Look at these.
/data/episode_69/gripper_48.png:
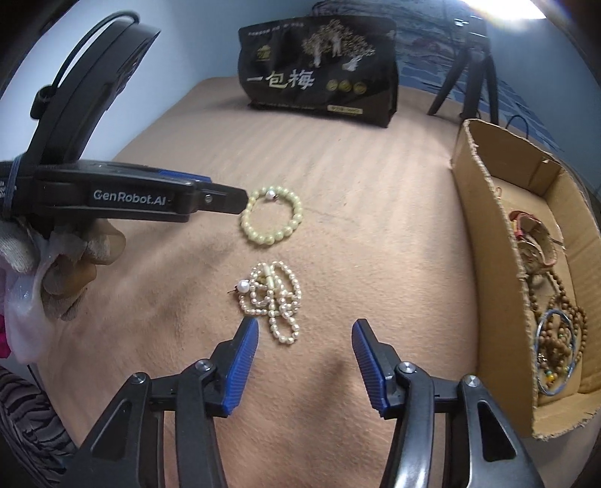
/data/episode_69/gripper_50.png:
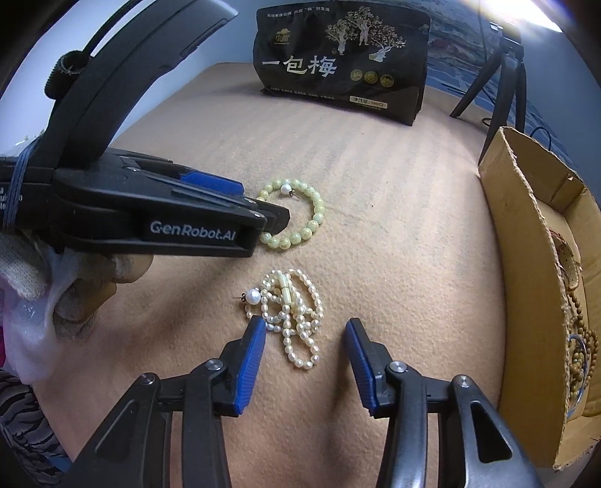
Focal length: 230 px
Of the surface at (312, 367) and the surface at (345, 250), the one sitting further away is the surface at (345, 250).
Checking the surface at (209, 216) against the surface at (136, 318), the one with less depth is the surface at (209, 216).
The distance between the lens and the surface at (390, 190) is 17cm.
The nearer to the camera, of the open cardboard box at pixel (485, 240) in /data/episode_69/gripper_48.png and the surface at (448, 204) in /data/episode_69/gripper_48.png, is the open cardboard box at pixel (485, 240) in /data/episode_69/gripper_48.png.
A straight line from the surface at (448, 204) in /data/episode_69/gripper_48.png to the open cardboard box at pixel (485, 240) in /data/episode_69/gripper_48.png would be 7cm long.
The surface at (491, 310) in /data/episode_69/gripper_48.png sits 11cm from the camera.
